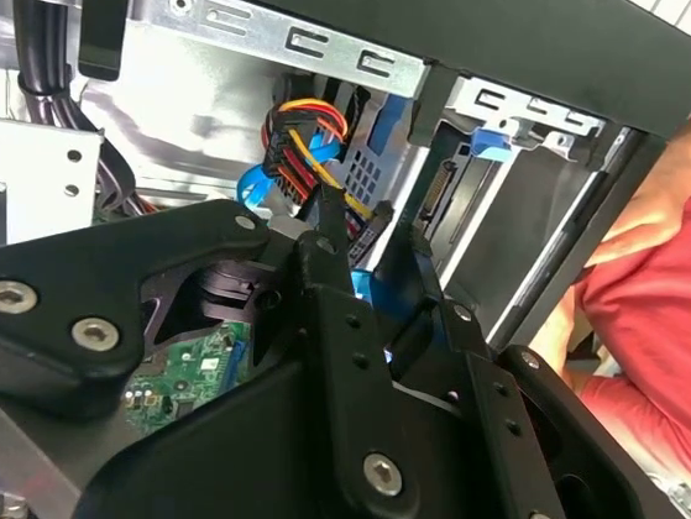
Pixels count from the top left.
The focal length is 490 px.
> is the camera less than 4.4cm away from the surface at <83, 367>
no
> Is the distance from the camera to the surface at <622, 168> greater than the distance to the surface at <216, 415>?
yes
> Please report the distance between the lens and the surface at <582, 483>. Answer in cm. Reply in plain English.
The depth is 9.4cm.
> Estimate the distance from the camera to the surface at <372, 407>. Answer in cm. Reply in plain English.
Maybe 7.3cm.
